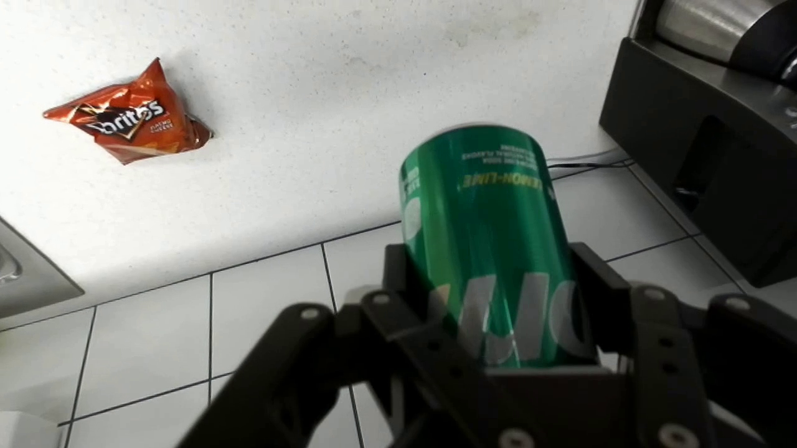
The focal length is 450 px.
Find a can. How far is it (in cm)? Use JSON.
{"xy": [485, 199], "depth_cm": 14.0}
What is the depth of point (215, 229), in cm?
74.4
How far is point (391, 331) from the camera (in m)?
0.104
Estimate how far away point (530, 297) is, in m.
0.125
